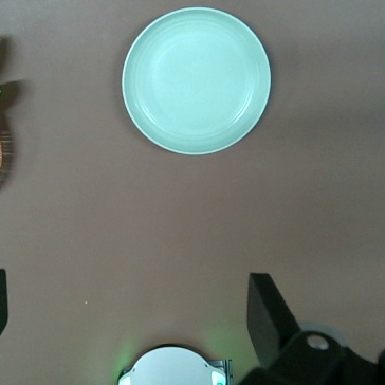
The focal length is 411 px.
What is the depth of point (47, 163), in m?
0.620
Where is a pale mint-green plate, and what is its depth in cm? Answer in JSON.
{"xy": [197, 80], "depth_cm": 57.3}
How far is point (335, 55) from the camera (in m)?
0.562
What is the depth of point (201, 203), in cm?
63.1
